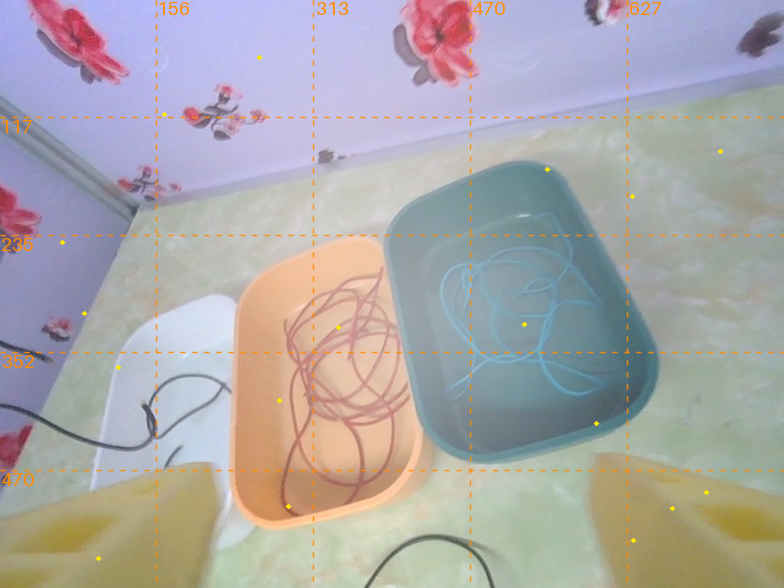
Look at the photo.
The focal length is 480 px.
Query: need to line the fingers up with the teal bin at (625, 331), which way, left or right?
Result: right
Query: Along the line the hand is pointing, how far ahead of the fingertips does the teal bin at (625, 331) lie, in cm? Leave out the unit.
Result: 22.6
